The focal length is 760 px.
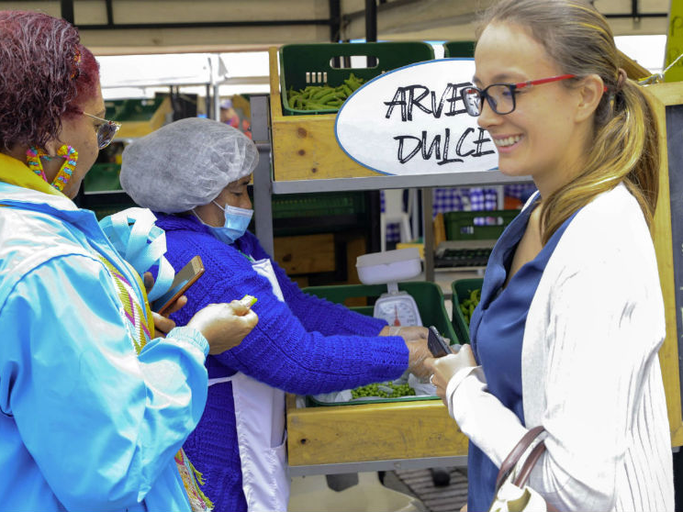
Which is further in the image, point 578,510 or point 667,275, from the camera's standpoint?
point 667,275

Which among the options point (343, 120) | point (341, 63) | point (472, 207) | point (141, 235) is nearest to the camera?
point (141, 235)

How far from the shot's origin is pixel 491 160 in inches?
97.3

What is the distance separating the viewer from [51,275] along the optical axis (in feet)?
3.95

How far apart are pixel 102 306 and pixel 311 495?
239cm

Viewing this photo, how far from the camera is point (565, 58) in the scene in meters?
1.18

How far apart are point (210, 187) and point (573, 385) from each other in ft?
5.47

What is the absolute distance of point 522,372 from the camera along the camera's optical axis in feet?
3.78

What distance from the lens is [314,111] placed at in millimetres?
2526

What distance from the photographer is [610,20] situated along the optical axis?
5.23 m

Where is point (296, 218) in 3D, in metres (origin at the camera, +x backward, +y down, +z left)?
(-4.21, -0.21, 0.25)

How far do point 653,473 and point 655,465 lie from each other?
14 millimetres

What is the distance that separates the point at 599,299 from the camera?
1.05m

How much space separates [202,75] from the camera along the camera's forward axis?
7686mm

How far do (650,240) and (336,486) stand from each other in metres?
2.69

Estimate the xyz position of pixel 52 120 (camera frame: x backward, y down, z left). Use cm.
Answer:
(-133, -24, 50)

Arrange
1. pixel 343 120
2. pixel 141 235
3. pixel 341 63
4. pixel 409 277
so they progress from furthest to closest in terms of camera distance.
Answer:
pixel 341 63
pixel 409 277
pixel 343 120
pixel 141 235

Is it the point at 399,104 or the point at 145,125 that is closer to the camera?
the point at 399,104

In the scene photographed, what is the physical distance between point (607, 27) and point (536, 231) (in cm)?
36

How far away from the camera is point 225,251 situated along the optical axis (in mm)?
2371

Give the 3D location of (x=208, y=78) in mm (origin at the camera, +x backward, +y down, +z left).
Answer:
(-7680, -1794, 1338)

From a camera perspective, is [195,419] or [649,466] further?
[195,419]

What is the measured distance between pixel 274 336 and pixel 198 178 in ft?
1.92
